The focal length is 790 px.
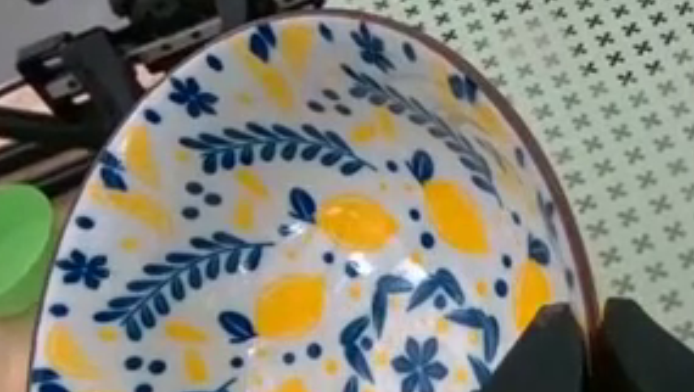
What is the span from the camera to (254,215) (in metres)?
0.174

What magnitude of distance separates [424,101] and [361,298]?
0.045m

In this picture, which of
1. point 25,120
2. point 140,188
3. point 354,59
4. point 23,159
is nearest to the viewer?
point 354,59

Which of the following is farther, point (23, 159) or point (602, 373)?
point (23, 159)

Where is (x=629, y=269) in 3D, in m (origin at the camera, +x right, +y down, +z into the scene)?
(0.095, 0.025, 0.253)

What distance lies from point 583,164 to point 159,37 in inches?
12.73

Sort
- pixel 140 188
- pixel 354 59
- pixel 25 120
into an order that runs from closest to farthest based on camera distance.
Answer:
pixel 354 59, pixel 140 188, pixel 25 120

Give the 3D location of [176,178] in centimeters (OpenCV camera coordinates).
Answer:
(-3.4, -0.3, 17.0)

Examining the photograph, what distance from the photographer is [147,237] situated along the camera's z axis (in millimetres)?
171

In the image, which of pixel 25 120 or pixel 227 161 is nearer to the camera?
pixel 227 161

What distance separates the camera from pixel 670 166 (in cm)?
26.8

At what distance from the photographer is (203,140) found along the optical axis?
16.8 cm

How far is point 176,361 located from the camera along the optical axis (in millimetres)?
171

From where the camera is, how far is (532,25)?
32.9cm

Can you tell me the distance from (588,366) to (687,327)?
6.81 inches

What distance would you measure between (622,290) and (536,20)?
0.133m

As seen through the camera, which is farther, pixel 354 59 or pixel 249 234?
pixel 249 234

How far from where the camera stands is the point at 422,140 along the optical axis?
0.152 meters

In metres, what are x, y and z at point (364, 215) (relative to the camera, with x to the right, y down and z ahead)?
(0.004, 0.004, 0.166)

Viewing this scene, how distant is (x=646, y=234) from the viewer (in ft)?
0.845

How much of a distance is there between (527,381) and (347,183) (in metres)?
0.093

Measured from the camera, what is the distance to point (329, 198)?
0.554 feet
